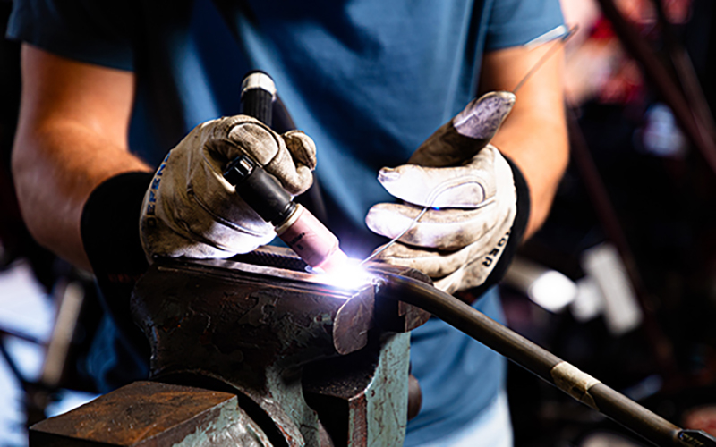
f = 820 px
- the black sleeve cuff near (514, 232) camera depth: 0.706 m
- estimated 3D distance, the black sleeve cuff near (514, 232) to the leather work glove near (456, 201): 0.097 m
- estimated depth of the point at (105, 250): 0.629 m
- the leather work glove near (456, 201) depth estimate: 0.632 m
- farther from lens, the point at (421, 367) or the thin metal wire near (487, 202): the point at (421, 367)
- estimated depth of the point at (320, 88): 0.787 m
